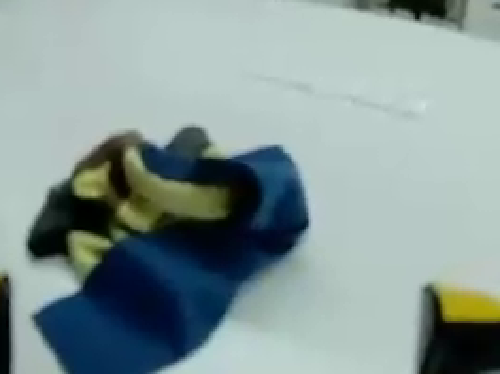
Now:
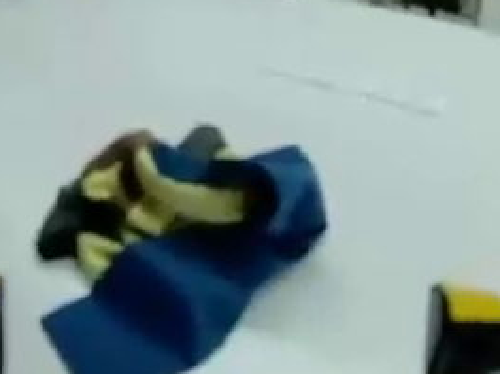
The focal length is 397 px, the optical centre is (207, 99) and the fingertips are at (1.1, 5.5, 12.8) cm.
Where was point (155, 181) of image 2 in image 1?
[142, 179]
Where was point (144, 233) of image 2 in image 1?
[132, 230]
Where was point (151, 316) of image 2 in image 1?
[141, 310]
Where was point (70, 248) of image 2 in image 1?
[61, 246]
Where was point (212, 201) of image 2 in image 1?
[198, 198]
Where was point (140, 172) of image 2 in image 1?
[129, 171]
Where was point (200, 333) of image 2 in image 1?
[189, 327]
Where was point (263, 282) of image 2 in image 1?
[248, 277]
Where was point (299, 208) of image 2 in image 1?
[281, 205]
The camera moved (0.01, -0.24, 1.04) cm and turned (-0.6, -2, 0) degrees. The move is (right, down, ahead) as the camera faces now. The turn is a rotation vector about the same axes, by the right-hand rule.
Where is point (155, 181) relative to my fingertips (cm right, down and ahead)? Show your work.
In image 1: (142, 179)
Lens distortion: small
Corrected for the turn = (142, 179) rotated by (0.6, 2, 0) degrees = (156, 174)
Shift in y = 174 - 181 = -7 px, too small to triangulate
Depth ≈ 27.5 cm
Right of the camera = (x - centre x) × depth / focal length = (155 - 207) × 27.5 / 397 = -3.6 cm
Down from the camera = (y - centre y) × depth / focal length = (181 - 99) × 27.5 / 397 = 5.7 cm
Offset = (right, down, depth) - fingertips = (-3.6, 5.7, 27.5) - (1.1, 5.5, 12.8) = (-4.7, 0.2, 14.7) cm
Between the fingers? no
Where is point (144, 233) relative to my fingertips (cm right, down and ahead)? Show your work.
In image 1: (132, 230)
Lens distortion: small
Corrected for the turn = (132, 230) rotated by (0.6, 2, 0) degrees = (146, 225)
Shift in y = 225 - 233 = -8 px, too small to triangulate
Depth ≈ 28.1 cm
Right of the camera ≈ -4.7 cm
Down from the camera ≈ 9.9 cm
Offset = (right, down, depth) - fingertips = (-4.7, 9.9, 28.1) - (1.1, 5.5, 12.8) = (-5.8, 4.4, 15.3) cm
Between the fingers? no
